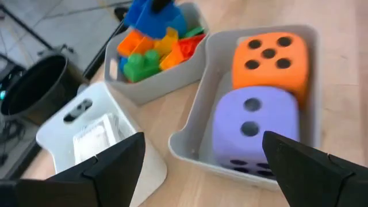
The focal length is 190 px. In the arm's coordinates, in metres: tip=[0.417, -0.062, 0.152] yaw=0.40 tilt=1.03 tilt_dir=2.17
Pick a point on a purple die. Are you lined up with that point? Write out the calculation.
Purple die: pixel (256, 129)
Spot straight below the gripper: (232, 193)
Gap right in the picture ≈ 0.037 m
Gap up in the picture ≈ 0.036 m
Picture right, in the arm's axes = (cos(yaw), sin(yaw)) = (cos(0.40), sin(0.40)) = (0.921, 0.389)
Picture up, in the arm's axes = (-sin(yaw), cos(yaw)) = (-0.389, 0.921)
Move = gap right * picture right + gap up * picture up = 0.037 * (0.921, 0.389) + 0.036 * (-0.389, 0.921) = (0.020, 0.048) m
Goal = tip + move = (0.417, -0.062) + (0.020, 0.048) = (0.437, -0.014) m
Distance to move = sqrt(0.020^2 + 0.048^2) = 0.052 m
Lined up (within 0.02 m)? 0.052 >= 0.02, so no
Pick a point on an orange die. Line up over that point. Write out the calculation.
Orange die: pixel (269, 57)
Spot straight below the gripper: (232, 193)
Gap right in the picture ≈ 0.069 m
Gap up in the picture ≈ 0.123 m
Picture right, in the arm's axes = (cos(yaw), sin(yaw)) = (cos(0.40), sin(0.40)) = (0.921, 0.389)
Picture up, in the arm's axes = (-sin(yaw), cos(yaw)) = (-0.389, 0.921)
Move = gap right * picture right + gap up * picture up = 0.069 * (0.921, 0.389) + 0.123 * (-0.389, 0.921) = (0.016, 0.140) m
Goal = tip + move = (0.417, -0.062) + (0.016, 0.140) = (0.433, 0.078) m
Distance to move = sqrt(0.016^2 + 0.140^2) = 0.141 m
Already lined up (within 0.02 m)? 0.141 >= 0.02, so no
